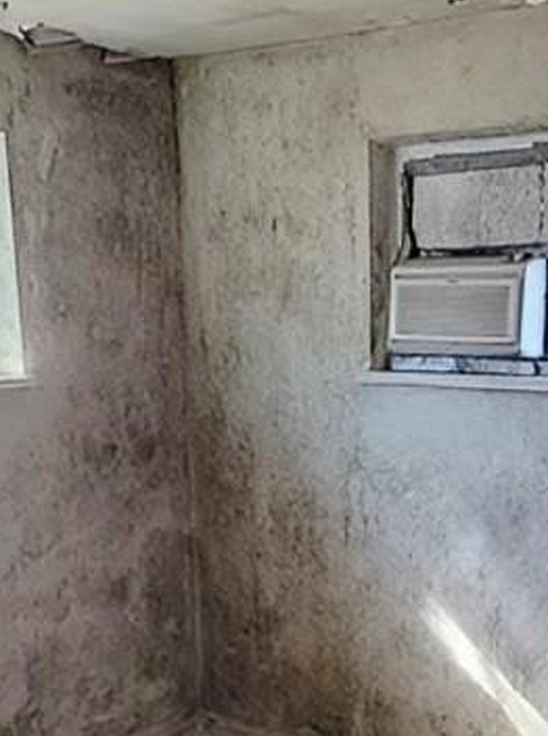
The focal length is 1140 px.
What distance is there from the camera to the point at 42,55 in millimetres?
3454

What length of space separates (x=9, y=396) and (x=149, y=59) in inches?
46.1

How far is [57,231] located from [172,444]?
0.80 meters

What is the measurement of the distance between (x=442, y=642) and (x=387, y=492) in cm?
48

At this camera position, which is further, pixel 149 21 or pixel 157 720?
pixel 157 720

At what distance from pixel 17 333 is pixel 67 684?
1090mm

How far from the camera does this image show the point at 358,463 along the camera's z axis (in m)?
3.45

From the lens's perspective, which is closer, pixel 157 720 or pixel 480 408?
pixel 480 408

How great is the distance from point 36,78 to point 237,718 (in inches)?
83.9

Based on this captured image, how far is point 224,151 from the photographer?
3730 millimetres

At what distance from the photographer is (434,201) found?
3.35m

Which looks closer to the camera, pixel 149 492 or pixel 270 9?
pixel 270 9

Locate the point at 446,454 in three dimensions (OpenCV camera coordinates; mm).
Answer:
(497, 249, 3254)

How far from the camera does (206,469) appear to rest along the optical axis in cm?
387

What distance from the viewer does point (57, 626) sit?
348 cm

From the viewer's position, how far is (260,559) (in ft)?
12.2

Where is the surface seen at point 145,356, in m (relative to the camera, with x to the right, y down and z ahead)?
(-0.41, -0.03, 3.76)

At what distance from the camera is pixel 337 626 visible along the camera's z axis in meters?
3.54

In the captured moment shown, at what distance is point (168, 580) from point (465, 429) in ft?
4.02

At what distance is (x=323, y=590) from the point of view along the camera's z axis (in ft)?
11.7

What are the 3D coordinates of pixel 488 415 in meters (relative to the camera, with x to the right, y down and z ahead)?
(0.60, 0.13, 3.16)
